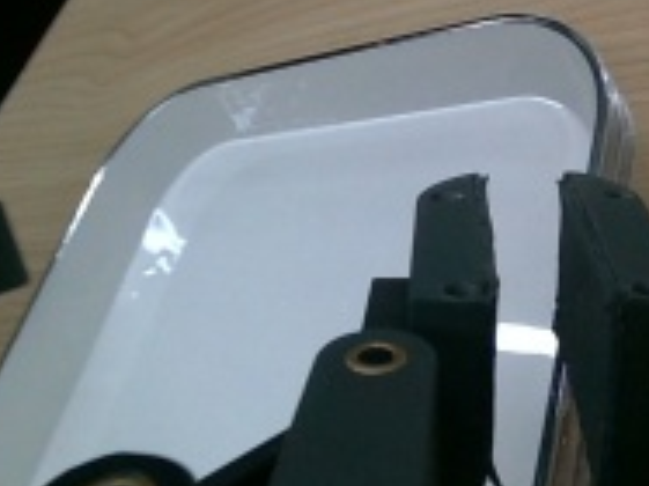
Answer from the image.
Can you tell how far the spot at pixel (105,29) is from the camera, in cm?
Answer:
36.6 cm
In terms of distance from the camera, by what margin does the spot at pixel (171,126) exceed the spot at pixel (463,102), in cm?
Answer:
4.5 cm
Along the viewing direction, how far away is the spot at pixel (622,213), in cm?
Answer:
8.4 cm
